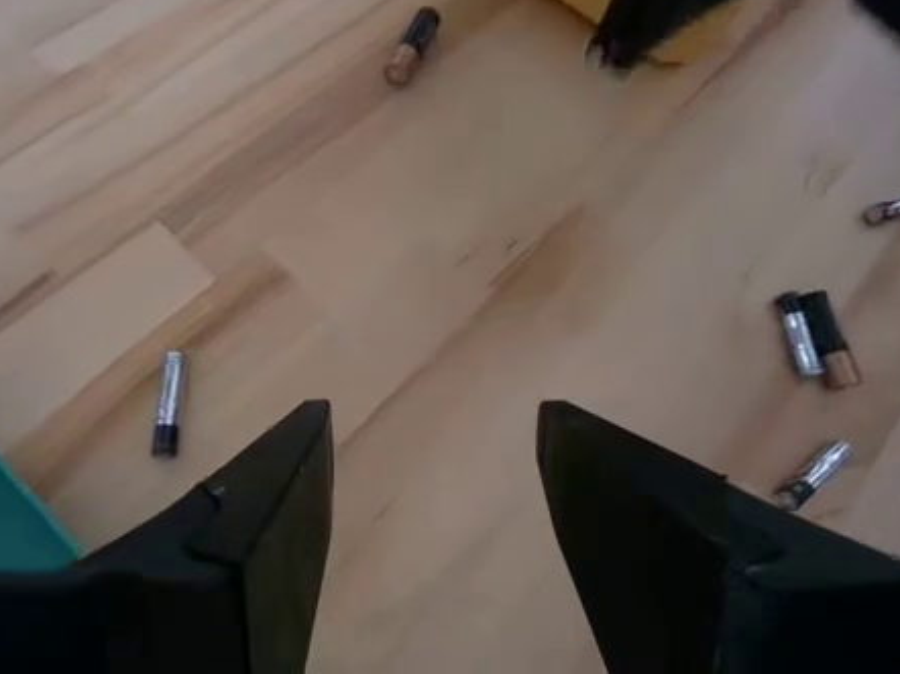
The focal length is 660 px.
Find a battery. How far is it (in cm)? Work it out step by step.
Position in the image: (170, 400)
Opposite edges: (163, 458), (177, 351)
Span in pixels = √((177 - 163)² + (458 - 351)²) = 108 px
Real span ≈ 4.4 cm
Depth = focal length · real span / span in pixels = 660 · 4.4 / 108 = 26.9 cm
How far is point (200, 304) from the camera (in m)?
0.295
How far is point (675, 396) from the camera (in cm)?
30.8
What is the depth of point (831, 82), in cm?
39.9
